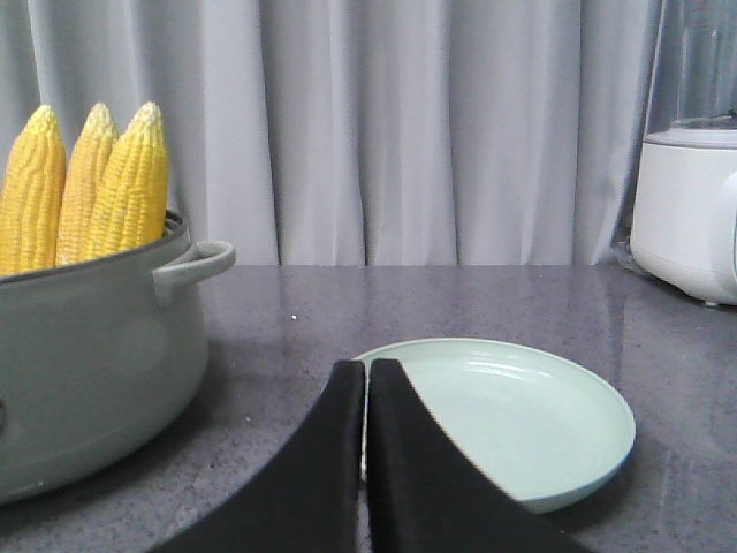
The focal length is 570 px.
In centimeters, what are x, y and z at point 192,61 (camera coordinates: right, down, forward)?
(-23.3, -26.0, 75.9)

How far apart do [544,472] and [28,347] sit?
0.946 ft

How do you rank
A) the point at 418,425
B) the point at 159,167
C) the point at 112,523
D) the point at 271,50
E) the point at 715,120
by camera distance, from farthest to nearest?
the point at 271,50
the point at 715,120
the point at 159,167
the point at 112,523
the point at 418,425

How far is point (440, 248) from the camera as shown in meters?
0.794

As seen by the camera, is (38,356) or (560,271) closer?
(38,356)

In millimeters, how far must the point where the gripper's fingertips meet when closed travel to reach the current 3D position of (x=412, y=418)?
30

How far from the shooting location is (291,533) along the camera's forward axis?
6.1cm

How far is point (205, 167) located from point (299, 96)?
0.166 meters

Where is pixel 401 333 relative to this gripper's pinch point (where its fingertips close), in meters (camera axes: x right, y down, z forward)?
(0.031, 0.045, 0.444)

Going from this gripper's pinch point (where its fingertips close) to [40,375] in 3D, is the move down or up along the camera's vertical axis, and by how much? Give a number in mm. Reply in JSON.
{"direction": "down", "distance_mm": 31}

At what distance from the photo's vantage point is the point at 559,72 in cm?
71.5

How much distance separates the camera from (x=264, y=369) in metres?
0.493

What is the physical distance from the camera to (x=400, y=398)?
98 millimetres

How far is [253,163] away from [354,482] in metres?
0.731

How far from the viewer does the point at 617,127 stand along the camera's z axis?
740 millimetres

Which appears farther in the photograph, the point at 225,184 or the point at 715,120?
the point at 225,184

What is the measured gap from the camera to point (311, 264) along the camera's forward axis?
2.681 ft

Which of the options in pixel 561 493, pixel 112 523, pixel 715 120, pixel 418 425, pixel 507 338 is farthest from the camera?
pixel 715 120

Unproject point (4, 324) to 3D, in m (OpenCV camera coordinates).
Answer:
(-0.184, 0.033, 0.289)

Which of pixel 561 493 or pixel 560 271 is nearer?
pixel 561 493

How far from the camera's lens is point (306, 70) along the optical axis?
0.755 metres

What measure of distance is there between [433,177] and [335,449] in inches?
27.53

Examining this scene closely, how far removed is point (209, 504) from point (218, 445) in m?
0.059

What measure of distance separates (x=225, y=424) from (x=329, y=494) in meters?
0.363

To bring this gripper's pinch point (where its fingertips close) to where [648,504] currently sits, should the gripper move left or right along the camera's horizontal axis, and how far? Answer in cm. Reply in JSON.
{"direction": "right", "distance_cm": 15.3}

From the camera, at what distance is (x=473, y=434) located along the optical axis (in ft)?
1.226

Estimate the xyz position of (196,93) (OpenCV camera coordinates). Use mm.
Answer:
(-232, -220, 769)
